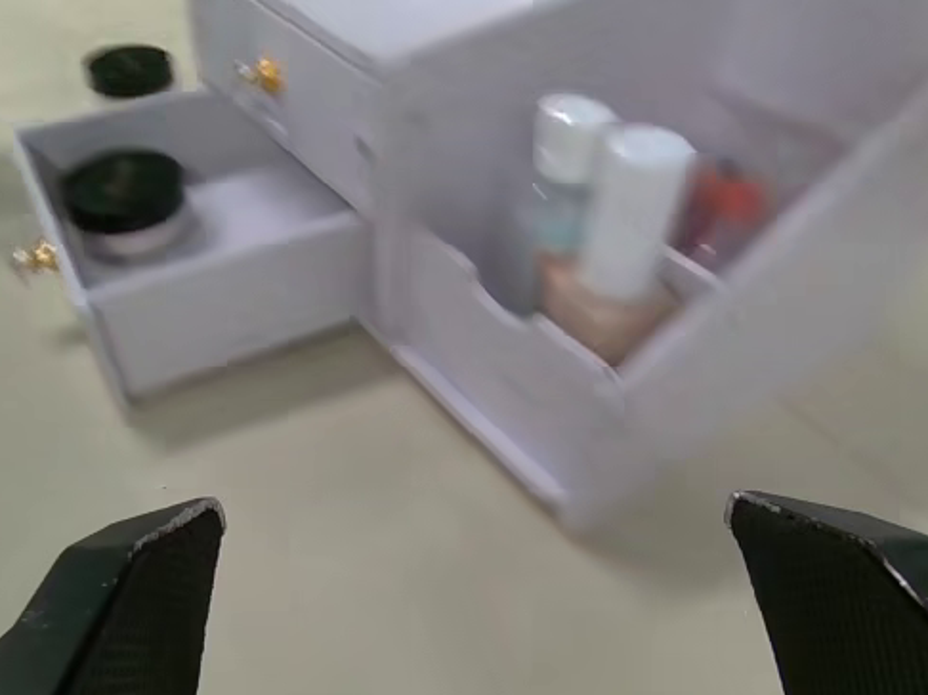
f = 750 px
With pixel rows counted downward from the top edge, which has the smaller row number, the gold knob or the compact?
the gold knob
If each half of the frame held a separate inventory, which half's inventory, left or right, would be missing the compact?
right
In OpenGL-style texture coordinates with v = 0 at the bottom of the image, which has the greater v, the gold knob or the compact?
the gold knob
If a crop mistakenly cut the compact out of the photo, which half was kept, right or left?
right
